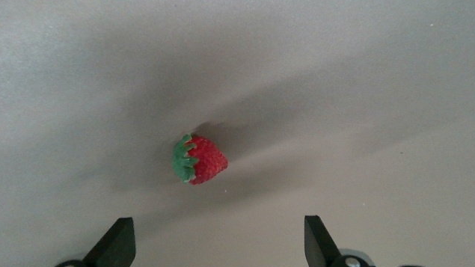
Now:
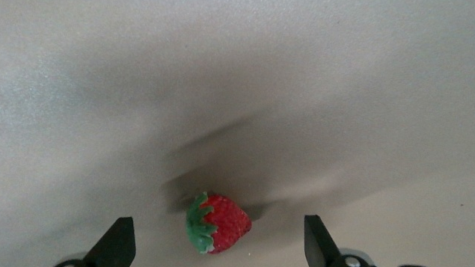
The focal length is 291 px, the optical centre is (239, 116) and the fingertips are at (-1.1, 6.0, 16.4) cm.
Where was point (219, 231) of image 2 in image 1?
[200, 163]
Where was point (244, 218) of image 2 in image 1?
[221, 156]
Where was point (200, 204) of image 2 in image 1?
[185, 142]
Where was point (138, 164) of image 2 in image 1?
[130, 116]
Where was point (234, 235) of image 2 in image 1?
[213, 167]
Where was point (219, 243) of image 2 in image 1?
[200, 173]
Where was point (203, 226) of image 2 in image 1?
[187, 158]
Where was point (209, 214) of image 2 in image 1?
[192, 149]
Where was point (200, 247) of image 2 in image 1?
[183, 177]
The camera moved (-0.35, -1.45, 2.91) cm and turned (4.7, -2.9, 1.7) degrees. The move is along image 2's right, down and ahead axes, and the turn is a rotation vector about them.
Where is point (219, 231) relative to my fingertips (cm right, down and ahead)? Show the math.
Match in image 1: (200, 163)
Lens distortion: small
Without the rotation = (200, 163) rotated by (-4.7, 2.9, -1.7) degrees = (216, 188)
Parallax in y = 188 - 231 = -43 px
Pixels from centre = 188 - 116 = 72 px
Depth = (focal length * move down - pixels from centre * move ahead) / parallax = (291 * (-1.45) - 72 * 2.91) / (-43) = (-421.95 - 209.52) / (-43) = -631.47 / (-43) = 14.7 cm
Right of the camera = (x - centre x) * depth / focal length = (219 - 239) * 14.7 / 291 = -1.0 cm
Down from the camera = (y - centre y) * depth / focal length = (231 - 116) * 14.7 / 291 = 5.8 cm
Offset = (right, down, depth) - fingertips = (-1.0, 5.8, 14.7) - (-1.1, 6.0, 16.4) = (0.1, -0.2, -1.7) cm
Would closing now pinch that exact spot? yes
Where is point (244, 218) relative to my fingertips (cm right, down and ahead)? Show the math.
Match in image 1: (221, 156)
Lens distortion: small
Without the rotation = (221, 156) rotated by (-4.7, 2.9, -1.7) degrees = (237, 181)
Parallax in y = 181 - 218 = -37 px
Pixels from centre = 181 - 116 = 65 px
Depth = (focal length * move down - pixels from centre * move ahead) / parallax = (291 * (-1.45) - 65 * 2.91) / (-37) = (-421.95 - 189.15) / (-37) = -611.1 / (-37) = 16.5 cm
Right of the camera = (x - centre x) * depth / focal length = (244 - 239) * 16.5 / 291 = 0.3 cm
Down from the camera = (y - centre y) * depth / focal length = (218 - 116) * 16.5 / 291 = 5.8 cm
Offset = (right, down, depth) - fingertips = (0.3, 5.8, 16.5) - (-1.1, 6.0, 16.4) = (1.4, -0.2, 0.1) cm
Would closing now pinch that exact spot? yes
